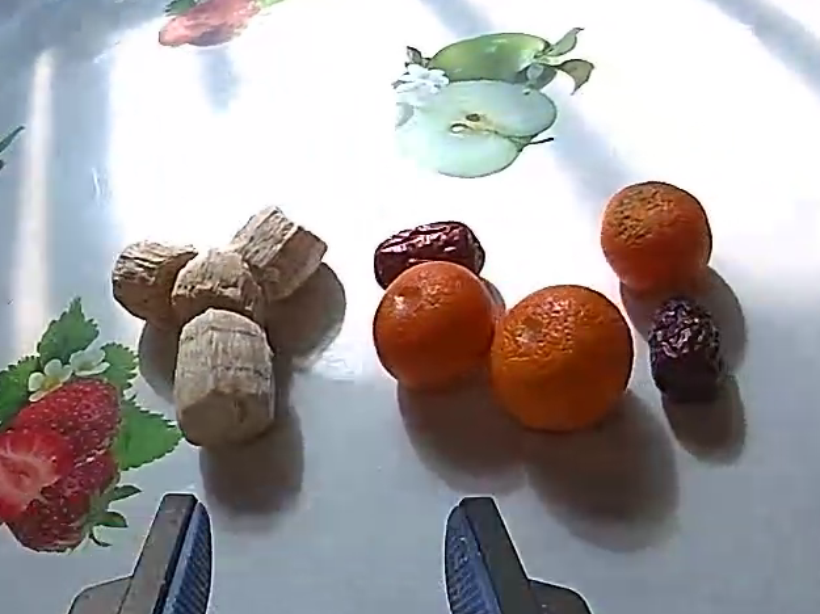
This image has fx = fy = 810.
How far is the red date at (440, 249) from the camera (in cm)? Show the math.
Physical size ~ 3.1 cm
Edges: (374, 259), (481, 244)
Size in pixels = sqrt((481 - 374)**2 + (259 - 244)**2) = 108 px
Depth = focal length * physical size / size in pixels = 810 * 3.1 / 108 = 23.2 cm
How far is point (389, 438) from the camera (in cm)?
21.1
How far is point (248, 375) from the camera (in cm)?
21.1
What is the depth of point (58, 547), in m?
0.21
